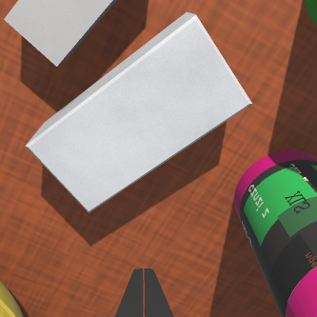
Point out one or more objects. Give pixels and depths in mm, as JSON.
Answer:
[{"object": "block", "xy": [140, 114], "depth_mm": 173}]

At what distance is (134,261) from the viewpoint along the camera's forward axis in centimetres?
25.8

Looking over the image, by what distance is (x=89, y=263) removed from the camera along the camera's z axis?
257mm

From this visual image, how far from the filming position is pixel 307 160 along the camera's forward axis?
0.213m

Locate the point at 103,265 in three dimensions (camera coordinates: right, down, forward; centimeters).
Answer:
(-4.0, 7.6, 25.8)

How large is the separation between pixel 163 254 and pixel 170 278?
22mm

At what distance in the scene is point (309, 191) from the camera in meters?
0.182

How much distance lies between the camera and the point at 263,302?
27.7 cm

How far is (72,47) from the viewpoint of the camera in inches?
6.75

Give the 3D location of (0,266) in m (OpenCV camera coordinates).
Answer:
(-0.113, 0.077, 0.256)

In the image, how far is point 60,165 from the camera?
0.182m

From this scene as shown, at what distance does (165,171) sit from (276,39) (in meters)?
0.099

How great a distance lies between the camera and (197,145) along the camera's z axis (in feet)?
0.736
